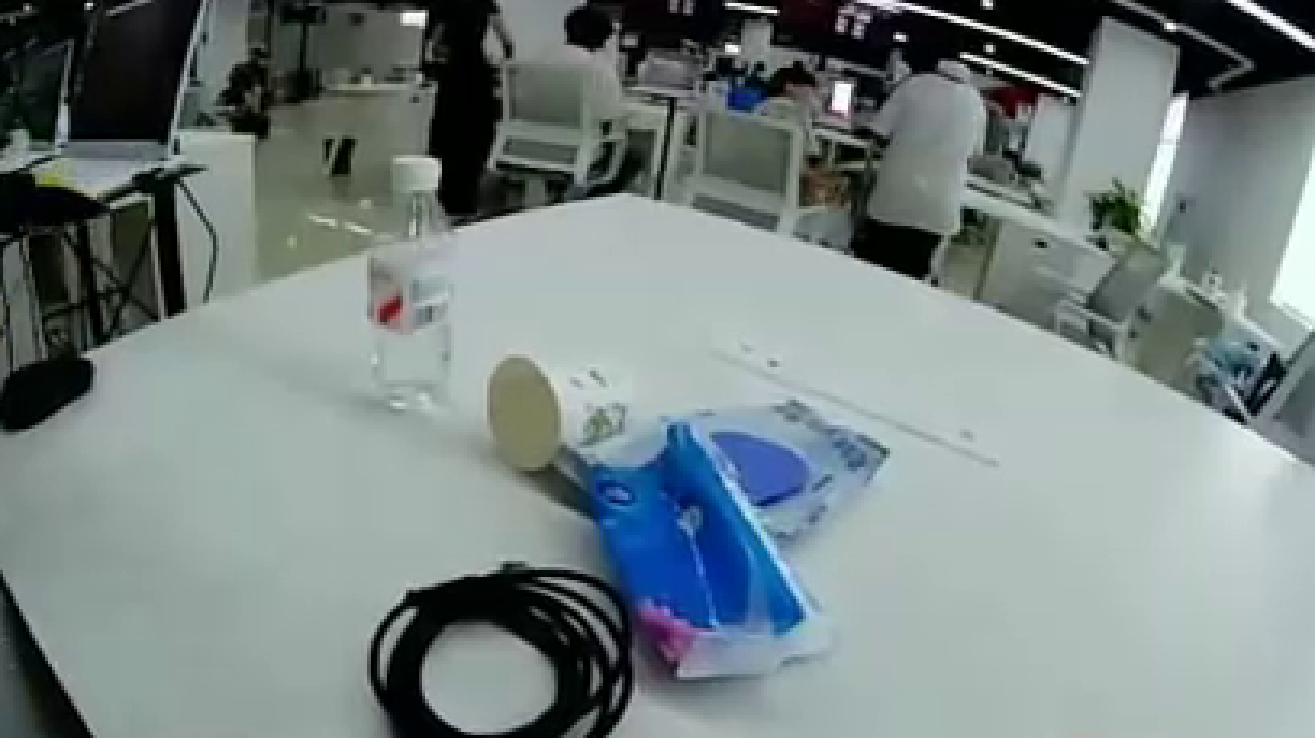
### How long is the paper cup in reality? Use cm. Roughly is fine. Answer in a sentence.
In the real world, the longest dimension of the paper cup is about 9 centimetres.

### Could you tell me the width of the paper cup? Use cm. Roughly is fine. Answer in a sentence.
The paper cup has a width of 5 centimetres.

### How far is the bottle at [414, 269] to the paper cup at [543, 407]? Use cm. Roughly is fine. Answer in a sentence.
The vector from the bottle at [414, 269] to the paper cup at [543, 407] has a length of 13 centimetres.

